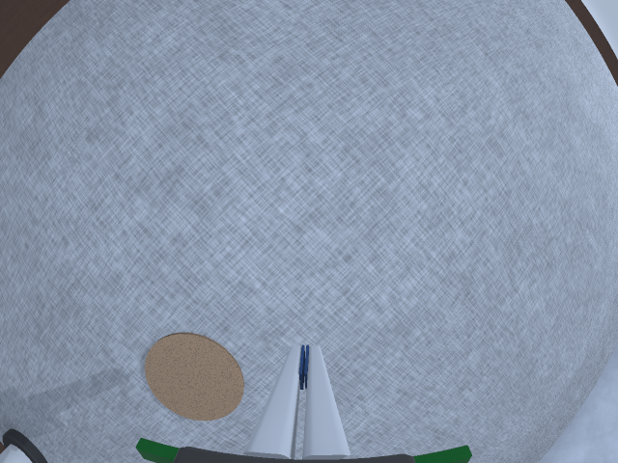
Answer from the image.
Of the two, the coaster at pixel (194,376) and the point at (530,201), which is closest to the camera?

The coaster at pixel (194,376), I think.

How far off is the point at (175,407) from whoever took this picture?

The depth is 21.5 cm.

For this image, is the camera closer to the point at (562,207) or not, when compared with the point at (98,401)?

no

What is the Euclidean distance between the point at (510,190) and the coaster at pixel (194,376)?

~37.3 cm

